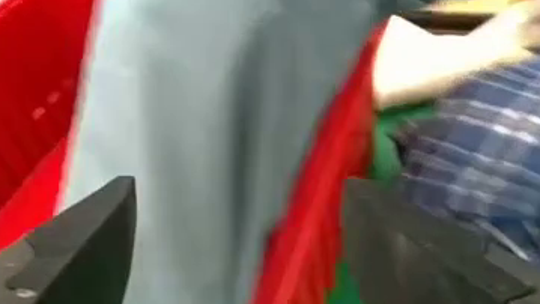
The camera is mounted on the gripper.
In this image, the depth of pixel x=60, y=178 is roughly 23.2 inches.
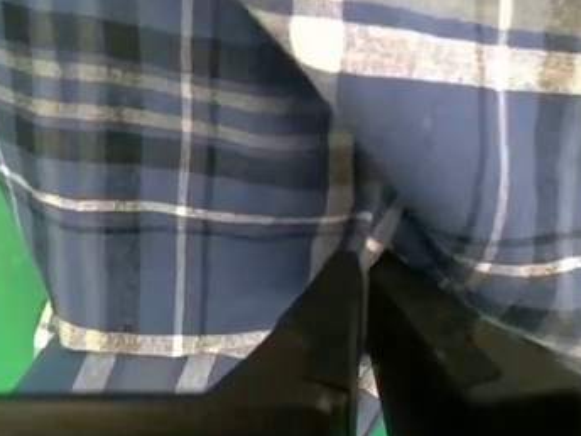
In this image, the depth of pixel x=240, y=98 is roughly 3.9 inches.
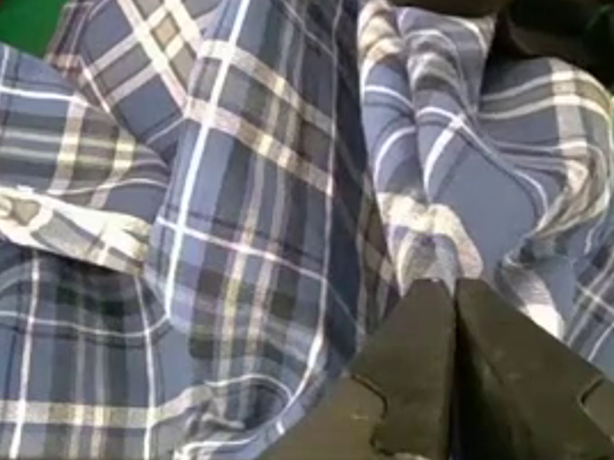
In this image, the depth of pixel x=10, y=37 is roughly 16.0 inches.
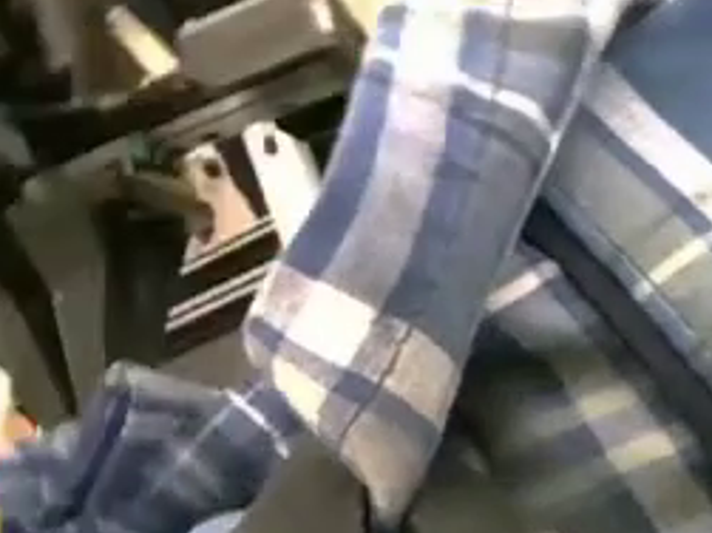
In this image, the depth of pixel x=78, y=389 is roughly 8.6 inches.
